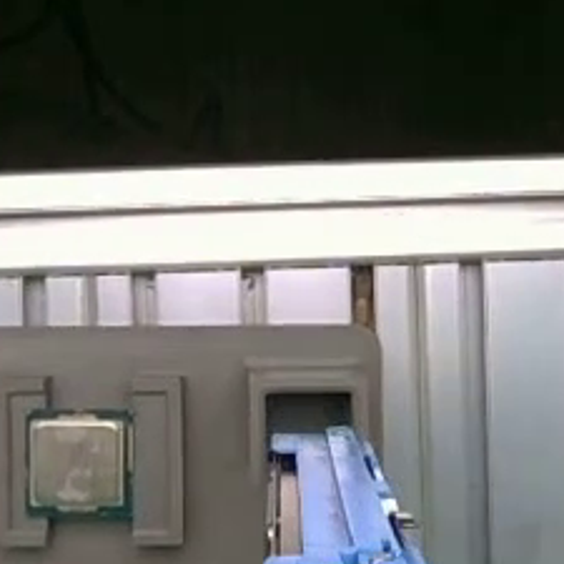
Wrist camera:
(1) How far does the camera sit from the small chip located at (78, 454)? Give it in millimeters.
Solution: The camera is 341 mm from the small chip located at (78, 454).
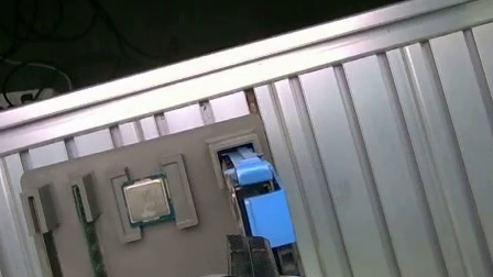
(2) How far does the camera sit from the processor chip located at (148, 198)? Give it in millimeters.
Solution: The camera is 349 mm from the processor chip located at (148, 198).
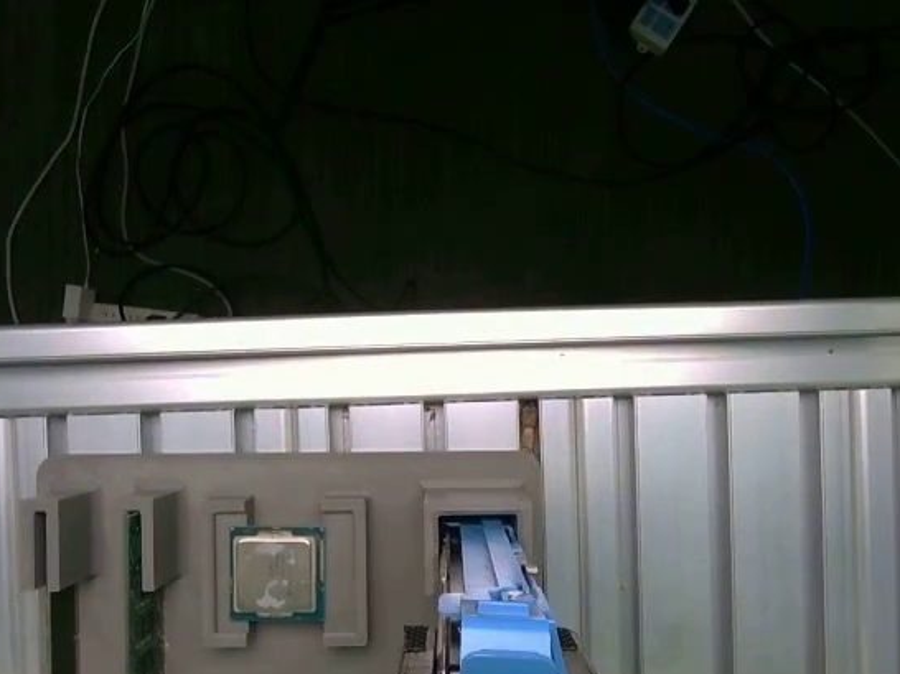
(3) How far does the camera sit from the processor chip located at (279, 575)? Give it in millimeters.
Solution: The camera is 254 mm from the processor chip located at (279, 575).
